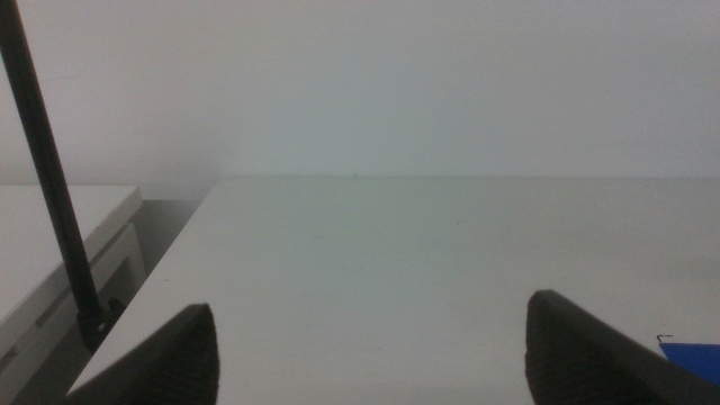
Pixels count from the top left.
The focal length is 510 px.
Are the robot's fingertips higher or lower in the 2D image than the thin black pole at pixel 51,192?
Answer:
The robot's fingertips are lower in the 2D image.
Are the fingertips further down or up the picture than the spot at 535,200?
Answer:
The fingertips are further down in the picture.
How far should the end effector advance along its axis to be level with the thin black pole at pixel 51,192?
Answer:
It's 0.290m.
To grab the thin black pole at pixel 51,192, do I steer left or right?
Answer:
I'd say left.
